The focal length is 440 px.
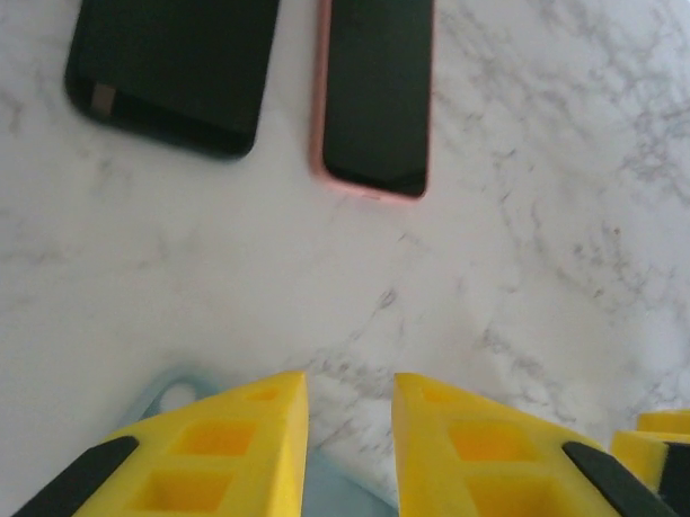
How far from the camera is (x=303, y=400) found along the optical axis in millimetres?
89

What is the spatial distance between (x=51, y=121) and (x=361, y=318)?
0.159m

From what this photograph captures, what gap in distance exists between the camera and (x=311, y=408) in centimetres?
21.1

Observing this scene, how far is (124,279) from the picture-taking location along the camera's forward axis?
17.1cm

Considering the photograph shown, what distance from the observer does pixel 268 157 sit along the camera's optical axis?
0.209 meters

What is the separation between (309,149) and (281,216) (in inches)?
1.53

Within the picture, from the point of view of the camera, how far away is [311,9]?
0.748 feet

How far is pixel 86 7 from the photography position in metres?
0.164

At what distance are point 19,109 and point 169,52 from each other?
0.058m

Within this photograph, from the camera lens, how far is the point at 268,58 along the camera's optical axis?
0.203 meters

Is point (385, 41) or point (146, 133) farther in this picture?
point (385, 41)

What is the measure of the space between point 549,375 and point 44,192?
0.323 metres

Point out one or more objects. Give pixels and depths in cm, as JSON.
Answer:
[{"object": "grey-green phone", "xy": [332, 490], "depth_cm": 21.0}]

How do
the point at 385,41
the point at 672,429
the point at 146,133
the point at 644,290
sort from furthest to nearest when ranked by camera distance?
the point at 644,290 > the point at 672,429 > the point at 385,41 > the point at 146,133

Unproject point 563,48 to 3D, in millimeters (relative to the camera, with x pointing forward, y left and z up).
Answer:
(364, -182, 175)

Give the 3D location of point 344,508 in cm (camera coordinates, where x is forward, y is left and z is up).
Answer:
(21.4, 0.0, -12.2)

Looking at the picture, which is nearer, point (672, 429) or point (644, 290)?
point (672, 429)

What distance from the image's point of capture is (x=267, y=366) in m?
0.200
